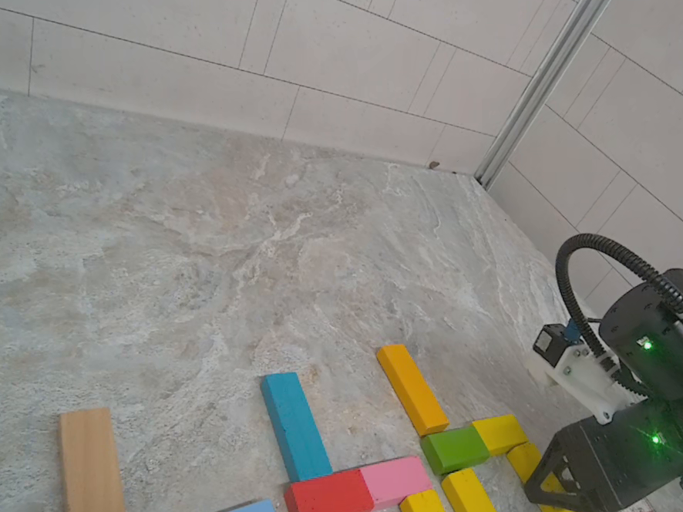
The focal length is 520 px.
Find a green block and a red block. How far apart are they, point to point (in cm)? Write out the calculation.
Green block: pixel (453, 449), depth ≈ 45.8 cm
Red block: pixel (325, 498), depth ≈ 36.9 cm
Difference across the image ≈ 10.5 cm
Depth difference = 45.8 - 36.9 = 8.9 cm
Total distance = sqrt(difference across the image^2 + depth difference^2) = sqrt(10.5^2 + 8.9^2) = 13.8 cm
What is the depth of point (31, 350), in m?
0.35
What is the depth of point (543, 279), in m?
0.82
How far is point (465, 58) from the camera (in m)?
0.85
